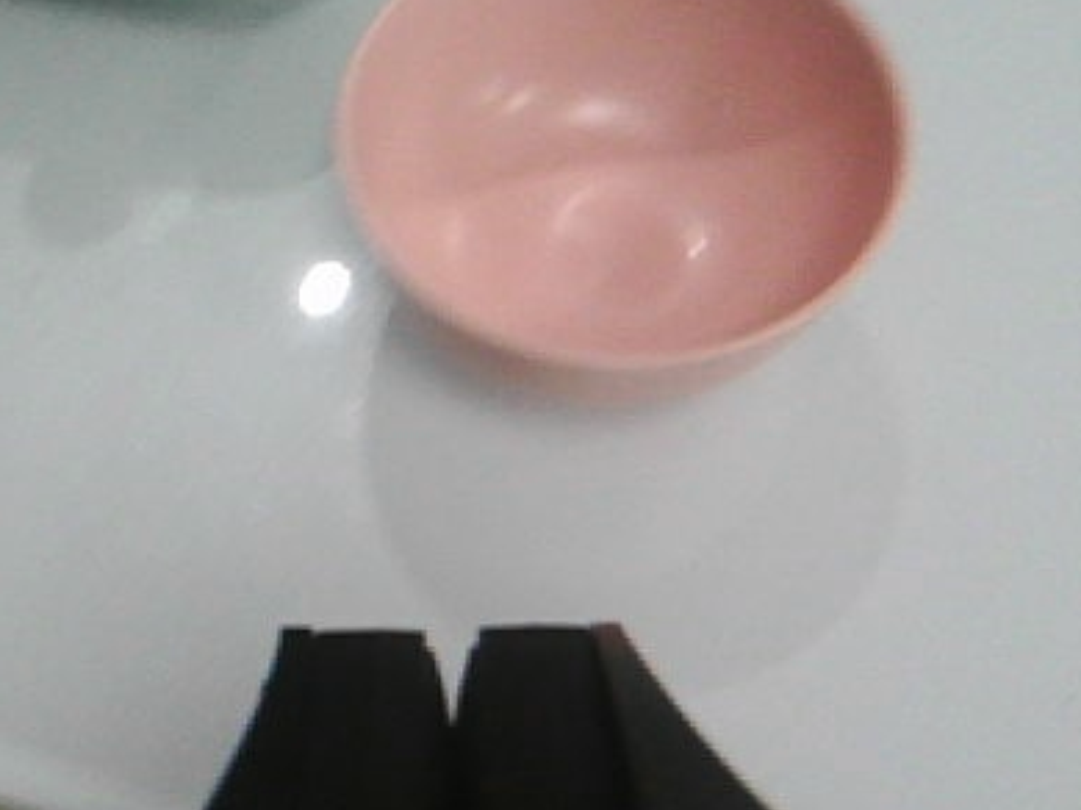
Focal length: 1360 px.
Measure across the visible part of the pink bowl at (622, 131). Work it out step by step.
Real size ≈ 13.6 cm
Opposite edges: (339, 141), (902, 141)
Size in pixels = 902 − 339 = 563 px
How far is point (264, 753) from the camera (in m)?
0.11
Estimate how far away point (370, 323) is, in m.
0.37
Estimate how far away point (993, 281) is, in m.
0.38
